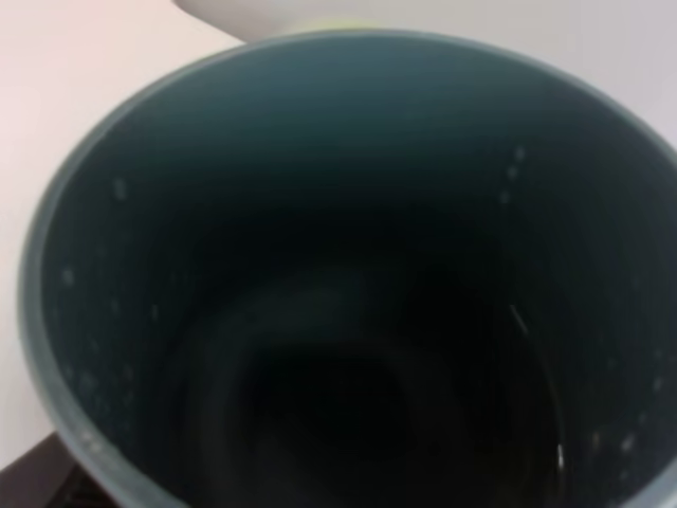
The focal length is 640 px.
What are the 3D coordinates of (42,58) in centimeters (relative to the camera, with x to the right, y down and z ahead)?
(-20.4, -13.9, 44.8)

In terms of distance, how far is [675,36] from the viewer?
1.230ft

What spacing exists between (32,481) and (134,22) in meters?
0.46

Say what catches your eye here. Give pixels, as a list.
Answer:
- teal cup (349, 287)

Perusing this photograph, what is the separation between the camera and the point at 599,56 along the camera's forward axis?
40.2 cm

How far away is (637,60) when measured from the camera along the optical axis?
391 millimetres

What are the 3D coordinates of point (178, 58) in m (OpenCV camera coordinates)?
(-0.112, -0.142, 0.456)

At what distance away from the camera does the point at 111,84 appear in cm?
43.7

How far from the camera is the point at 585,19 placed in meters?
0.39

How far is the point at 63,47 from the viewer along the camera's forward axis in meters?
0.46

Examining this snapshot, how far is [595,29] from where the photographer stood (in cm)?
39.3

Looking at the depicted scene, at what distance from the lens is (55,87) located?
43.0 cm
